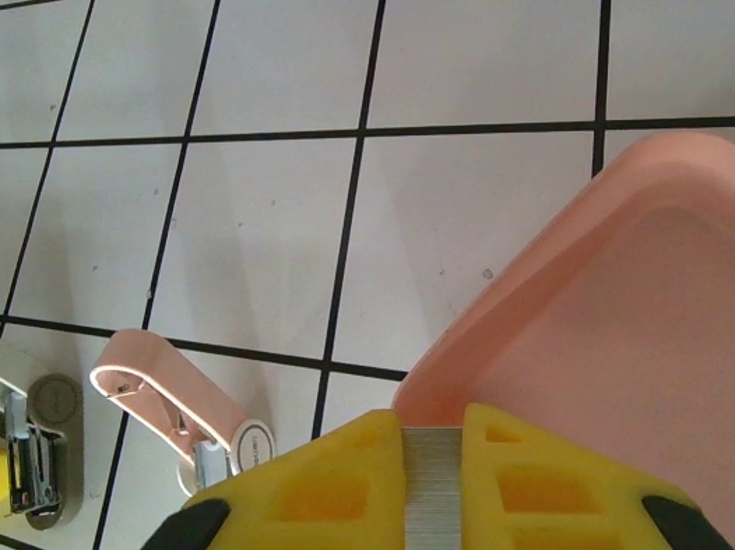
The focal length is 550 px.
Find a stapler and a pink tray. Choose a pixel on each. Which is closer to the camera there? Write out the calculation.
Stapler: pixel (35, 405), depth ≈ 24.2 cm
Pink tray: pixel (675, 328), depth ≈ 18.0 cm
Depths: 18.0 < 24.2
Answer: pink tray
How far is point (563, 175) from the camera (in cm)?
20.7
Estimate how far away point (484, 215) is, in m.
0.214
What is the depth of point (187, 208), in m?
0.267
